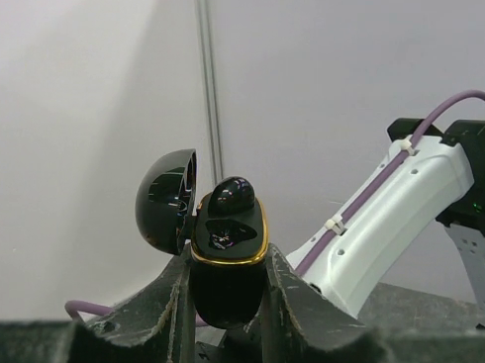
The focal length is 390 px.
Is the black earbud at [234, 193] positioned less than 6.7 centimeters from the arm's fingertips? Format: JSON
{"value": true}
